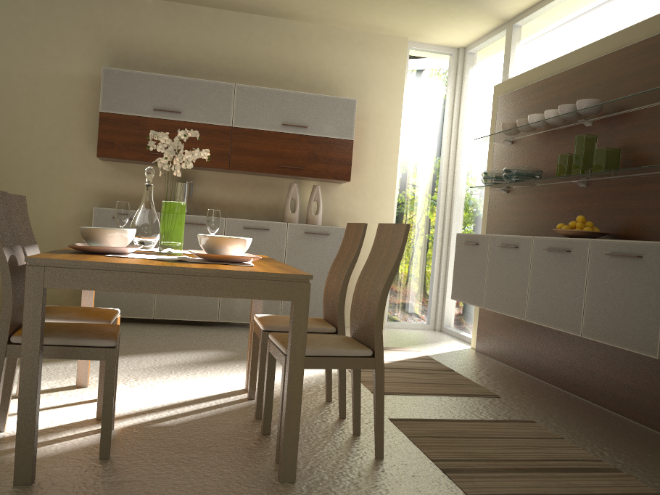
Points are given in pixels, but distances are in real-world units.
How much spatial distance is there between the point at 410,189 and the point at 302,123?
57.0 inches

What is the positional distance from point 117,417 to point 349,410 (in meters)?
1.20

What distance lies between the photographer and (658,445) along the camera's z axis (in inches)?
130

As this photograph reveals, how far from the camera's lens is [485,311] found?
5604 mm

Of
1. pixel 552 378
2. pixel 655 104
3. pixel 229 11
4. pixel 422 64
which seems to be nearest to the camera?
pixel 655 104

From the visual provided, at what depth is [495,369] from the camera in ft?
16.4

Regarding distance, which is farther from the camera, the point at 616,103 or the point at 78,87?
the point at 78,87

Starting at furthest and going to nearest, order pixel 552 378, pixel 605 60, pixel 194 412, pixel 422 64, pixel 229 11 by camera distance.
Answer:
pixel 422 64 → pixel 229 11 → pixel 552 378 → pixel 605 60 → pixel 194 412

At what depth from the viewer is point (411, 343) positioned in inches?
232

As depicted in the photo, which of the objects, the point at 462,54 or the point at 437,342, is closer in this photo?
the point at 437,342

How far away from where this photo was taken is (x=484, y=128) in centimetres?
626

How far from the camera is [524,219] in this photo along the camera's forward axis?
16.7ft

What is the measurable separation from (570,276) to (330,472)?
2.07m

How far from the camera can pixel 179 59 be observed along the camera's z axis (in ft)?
20.0

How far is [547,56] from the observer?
5.23 m

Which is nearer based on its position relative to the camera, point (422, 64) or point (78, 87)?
point (78, 87)

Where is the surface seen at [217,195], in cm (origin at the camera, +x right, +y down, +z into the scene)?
(-109, -50, 623)

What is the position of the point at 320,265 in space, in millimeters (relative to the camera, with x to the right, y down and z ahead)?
(-87, 170, 6142)

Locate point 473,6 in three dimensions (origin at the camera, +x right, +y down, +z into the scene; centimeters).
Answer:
(124, -208, 561)

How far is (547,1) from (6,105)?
15.6ft

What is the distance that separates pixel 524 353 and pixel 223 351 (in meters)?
2.30

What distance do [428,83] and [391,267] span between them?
4.50m

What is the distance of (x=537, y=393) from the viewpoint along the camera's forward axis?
4.25m
